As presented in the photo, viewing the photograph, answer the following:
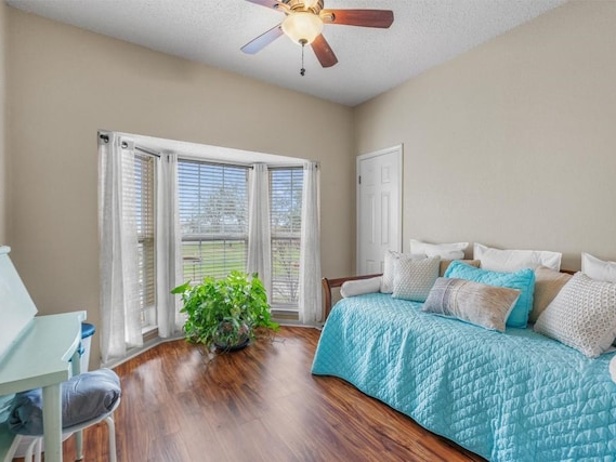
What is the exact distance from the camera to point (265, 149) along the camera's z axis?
129 inches

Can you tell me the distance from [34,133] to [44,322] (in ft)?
5.04

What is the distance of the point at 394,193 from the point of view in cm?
330

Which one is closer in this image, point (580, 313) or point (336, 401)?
point (580, 313)

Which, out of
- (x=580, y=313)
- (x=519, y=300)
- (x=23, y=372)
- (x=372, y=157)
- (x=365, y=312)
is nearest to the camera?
(x=23, y=372)

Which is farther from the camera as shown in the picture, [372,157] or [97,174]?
[372,157]

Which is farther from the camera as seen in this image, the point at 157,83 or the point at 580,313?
the point at 157,83

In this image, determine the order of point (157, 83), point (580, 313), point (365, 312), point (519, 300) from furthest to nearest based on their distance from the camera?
point (157, 83) → point (365, 312) → point (519, 300) → point (580, 313)

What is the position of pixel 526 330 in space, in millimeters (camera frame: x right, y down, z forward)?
(1245, 565, 1723)

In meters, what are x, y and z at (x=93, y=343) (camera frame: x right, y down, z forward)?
(-1.66, 0.87, 2.52)

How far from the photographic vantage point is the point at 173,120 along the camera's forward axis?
2.79m

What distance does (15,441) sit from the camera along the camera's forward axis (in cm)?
118

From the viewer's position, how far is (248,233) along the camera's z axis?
3726 millimetres

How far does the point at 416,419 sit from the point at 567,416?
77 cm

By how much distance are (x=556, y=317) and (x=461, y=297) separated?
47 centimetres

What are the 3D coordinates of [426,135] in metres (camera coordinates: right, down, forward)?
(1.13, -0.91, 2.95)

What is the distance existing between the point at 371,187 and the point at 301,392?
7.48 ft

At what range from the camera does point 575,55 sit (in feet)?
6.39

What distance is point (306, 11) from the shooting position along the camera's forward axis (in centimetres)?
163

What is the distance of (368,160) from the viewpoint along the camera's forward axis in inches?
143

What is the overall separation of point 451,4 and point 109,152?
8.81 ft

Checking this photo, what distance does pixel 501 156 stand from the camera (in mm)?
2368

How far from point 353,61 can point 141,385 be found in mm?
3119
